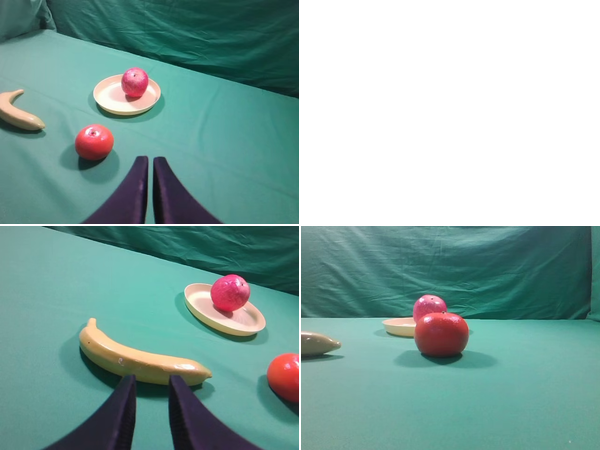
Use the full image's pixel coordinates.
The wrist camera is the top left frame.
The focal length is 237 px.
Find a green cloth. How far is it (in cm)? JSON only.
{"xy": [224, 131], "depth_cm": 57.7}
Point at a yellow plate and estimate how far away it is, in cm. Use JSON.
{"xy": [106, 94], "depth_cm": 66.3}
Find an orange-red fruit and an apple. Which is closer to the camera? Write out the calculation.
Orange-red fruit: at (94, 142), depth: about 45.1 cm
Apple: at (134, 82), depth: about 61.4 cm
Depths: 45.1 < 61.4
Closer to the camera: orange-red fruit
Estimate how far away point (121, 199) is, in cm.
8.2
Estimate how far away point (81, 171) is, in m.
0.462
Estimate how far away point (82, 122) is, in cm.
57.3
